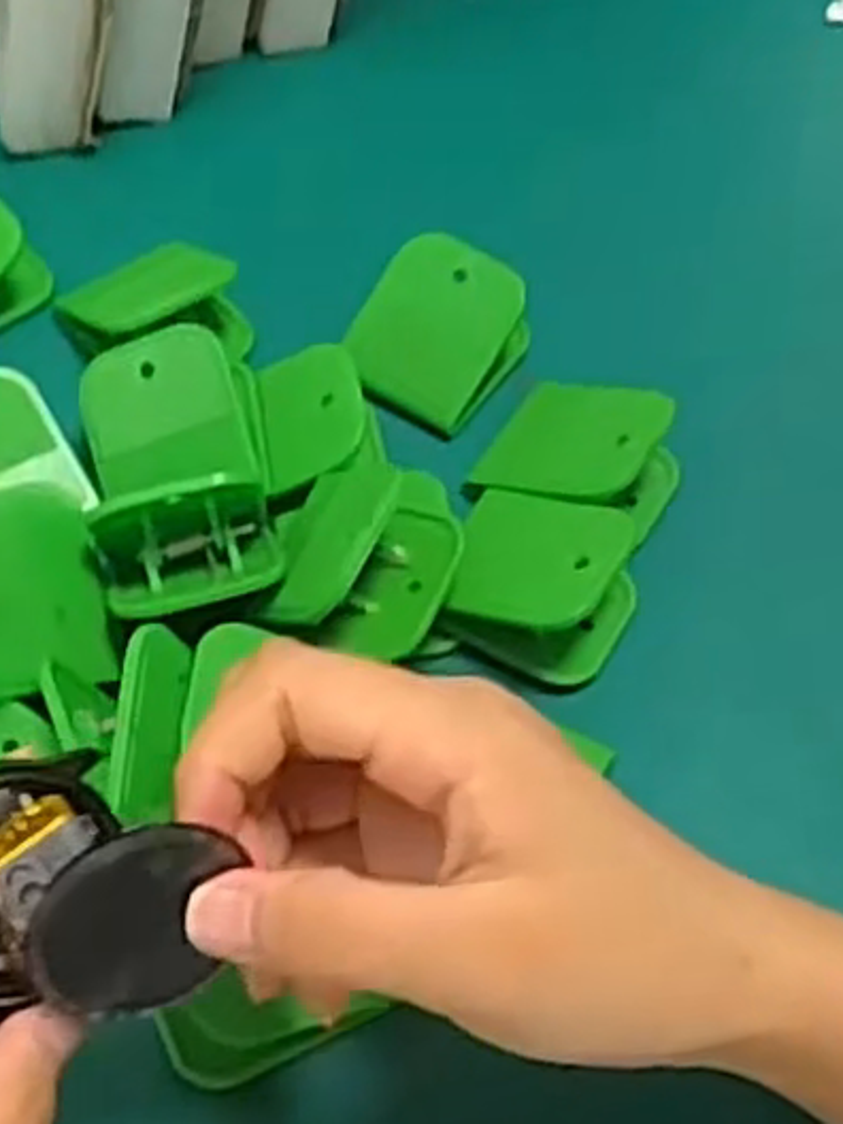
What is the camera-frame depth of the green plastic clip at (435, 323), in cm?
44.8
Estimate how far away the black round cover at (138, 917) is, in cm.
25.5
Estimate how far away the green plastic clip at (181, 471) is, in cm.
38.9
